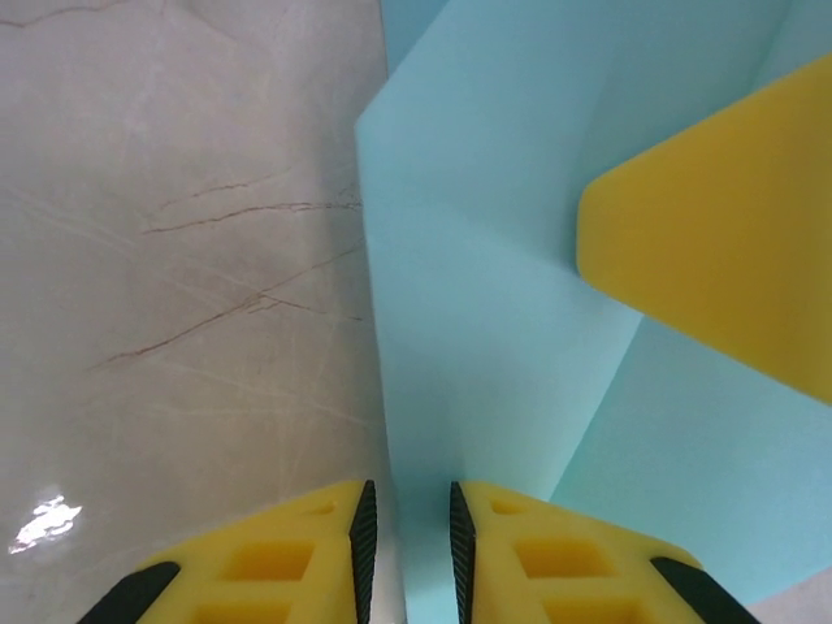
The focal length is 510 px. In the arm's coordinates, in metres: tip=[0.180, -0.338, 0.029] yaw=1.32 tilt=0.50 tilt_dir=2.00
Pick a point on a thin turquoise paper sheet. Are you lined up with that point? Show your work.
Thin turquoise paper sheet: pixel (518, 100)
Going straight down, the gripper lands at: (391, 481)
Error right in the picture ≈ 0.022 m
Error up in the picture ≈ 0.074 m
Picture right, in the arm's axes = (cos(yaw), sin(yaw)) = (cos(1.32), sin(1.32)) = (0.248, 0.969)
Picture up, in the arm's axes = (-sin(yaw), cos(yaw)) = (-0.969, 0.248)
Move = error right × picture right + error up × picture up = 0.022 × (0.248, 0.969) + 0.074 × (-0.969, 0.248) = (-0.066, 0.040) m
Target = tip + move = (0.180, -0.338) + (-0.066, 0.040) = (0.114, -0.298) m
Distance to move = √((-0.066)² + 0.040²) = 0.077 m
Lined up (within 0.02 m)? 0.077 ≥ 0.02, so no
